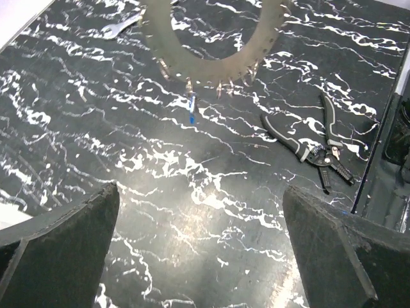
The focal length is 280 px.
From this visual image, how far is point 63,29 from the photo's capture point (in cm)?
56.8

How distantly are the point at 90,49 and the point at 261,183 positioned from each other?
416 mm

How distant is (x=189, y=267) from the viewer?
0.373 metres

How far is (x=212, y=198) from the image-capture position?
41.1 cm

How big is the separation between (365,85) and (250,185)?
280 mm

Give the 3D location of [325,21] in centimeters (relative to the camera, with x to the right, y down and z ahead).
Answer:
(23.9, -26.3, 55.0)

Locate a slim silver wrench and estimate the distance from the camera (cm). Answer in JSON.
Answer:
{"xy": [120, 26], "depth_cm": 56.4}

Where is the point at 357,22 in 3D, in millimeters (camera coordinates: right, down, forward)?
(301, -259, 545)

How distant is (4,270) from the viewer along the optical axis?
6.4cm

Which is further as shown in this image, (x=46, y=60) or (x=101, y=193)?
(x=46, y=60)

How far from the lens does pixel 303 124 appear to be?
17.93 inches

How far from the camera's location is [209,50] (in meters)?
0.529

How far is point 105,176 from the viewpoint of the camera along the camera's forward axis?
432mm

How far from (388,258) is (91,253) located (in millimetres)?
103

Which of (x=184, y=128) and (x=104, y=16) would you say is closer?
(x=184, y=128)

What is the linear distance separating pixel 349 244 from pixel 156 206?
0.351 metres

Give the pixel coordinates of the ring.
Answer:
[164, 44]

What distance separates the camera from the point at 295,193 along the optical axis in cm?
13.1

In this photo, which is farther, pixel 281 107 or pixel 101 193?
pixel 281 107
